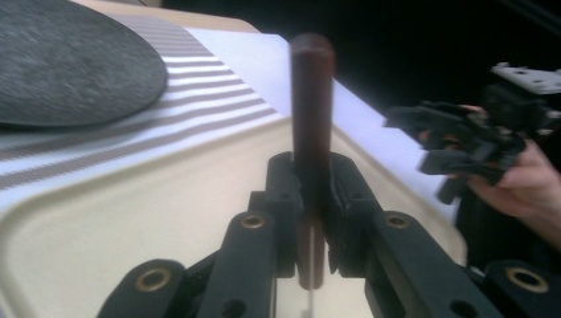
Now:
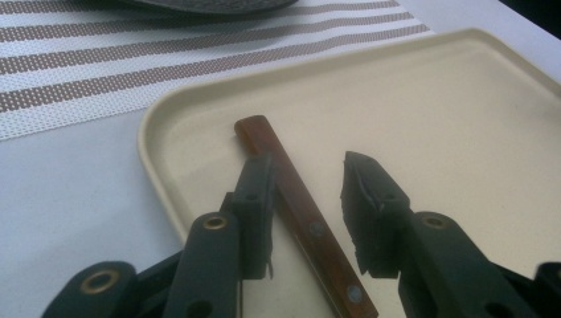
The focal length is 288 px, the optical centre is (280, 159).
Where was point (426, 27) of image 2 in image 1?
[274, 110]
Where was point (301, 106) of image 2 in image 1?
[151, 195]
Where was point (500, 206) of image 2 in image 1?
hidden
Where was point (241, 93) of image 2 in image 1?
[94, 190]
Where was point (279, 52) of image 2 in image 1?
[138, 145]
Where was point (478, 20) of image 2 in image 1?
hidden
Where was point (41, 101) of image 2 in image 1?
out of view
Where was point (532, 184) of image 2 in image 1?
hidden
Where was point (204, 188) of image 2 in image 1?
[48, 283]
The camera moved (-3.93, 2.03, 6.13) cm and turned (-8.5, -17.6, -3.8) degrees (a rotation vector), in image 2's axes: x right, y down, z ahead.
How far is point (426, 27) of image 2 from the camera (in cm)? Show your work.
Match in image 1: (274, 110)
Lens distortion: small
Without the rotation = (274, 110) rotated by (8.5, 17.6, 3.8) degrees = (372, 64)
Disparity in x = 372 − 426 = -54 px
Pixels from centre = 372 − 280 = 92 px
Depth = (focal length × move right − pixels from centre × move ahead) ÷ disparity = (288 × (-3.93) − 92 × 6.13) ÷ (-54) = (-1131.84 − 563.96) ÷ (-54) = -1695.8 ÷ (-54) = 31.4 cm
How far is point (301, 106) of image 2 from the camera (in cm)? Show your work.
Match in image 1: (151, 195)
Lens distortion: small
Without the rotation = (151, 195) rotated by (8.5, 17.6, 3.8) degrees = (247, 146)
Disparity in x = 247 − 301 = -54 px
Pixels from centre = 247 − 280 = -33 px
Depth = (focal length × move right − pixels from centre × move ahead) ÷ disparity = (288 × (-3.93) − (-33) × 6.13) ÷ (-54) = (-1131.84 − (-202.29)) ÷ (-54) = -929.55 ÷ (-54) = 17.2 cm
